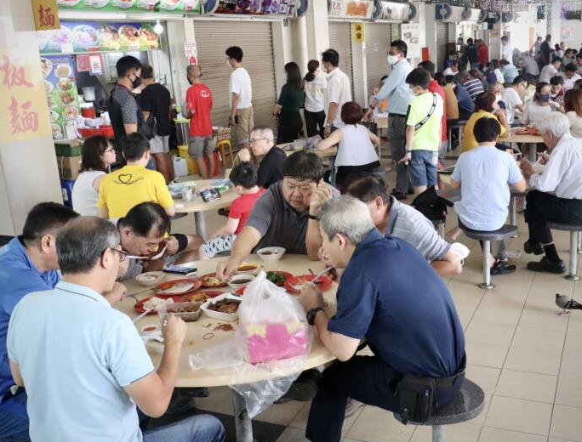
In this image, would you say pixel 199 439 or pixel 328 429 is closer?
pixel 199 439

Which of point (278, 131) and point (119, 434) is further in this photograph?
point (278, 131)

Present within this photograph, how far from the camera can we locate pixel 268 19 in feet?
38.2

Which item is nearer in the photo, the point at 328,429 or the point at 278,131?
the point at 328,429

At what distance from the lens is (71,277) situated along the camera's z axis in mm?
1963

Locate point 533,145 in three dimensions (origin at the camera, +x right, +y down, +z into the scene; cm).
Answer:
(285, -88, 762)

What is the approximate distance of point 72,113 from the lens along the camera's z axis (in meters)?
8.47

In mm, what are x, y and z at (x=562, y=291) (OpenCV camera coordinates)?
(2000, 523, 4762)

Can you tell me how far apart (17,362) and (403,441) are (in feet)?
6.03

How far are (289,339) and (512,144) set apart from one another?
329 inches

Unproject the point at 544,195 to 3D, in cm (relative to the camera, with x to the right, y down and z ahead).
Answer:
(198, -20, 506)

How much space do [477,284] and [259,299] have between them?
3049 millimetres

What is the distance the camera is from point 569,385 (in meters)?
3.48

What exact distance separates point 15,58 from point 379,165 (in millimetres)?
3880

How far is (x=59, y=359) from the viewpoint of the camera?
1863 mm

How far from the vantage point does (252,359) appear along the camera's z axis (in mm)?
2301

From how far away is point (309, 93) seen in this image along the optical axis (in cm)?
975

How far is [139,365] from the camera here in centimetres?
191

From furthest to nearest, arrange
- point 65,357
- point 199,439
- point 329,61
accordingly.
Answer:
point 329,61, point 199,439, point 65,357

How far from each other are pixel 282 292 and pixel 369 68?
15.5 m

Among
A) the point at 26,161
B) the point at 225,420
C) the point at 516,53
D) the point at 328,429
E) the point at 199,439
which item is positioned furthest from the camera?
the point at 516,53

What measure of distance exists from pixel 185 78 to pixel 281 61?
9.68 ft

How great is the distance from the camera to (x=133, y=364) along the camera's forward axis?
6.22 ft
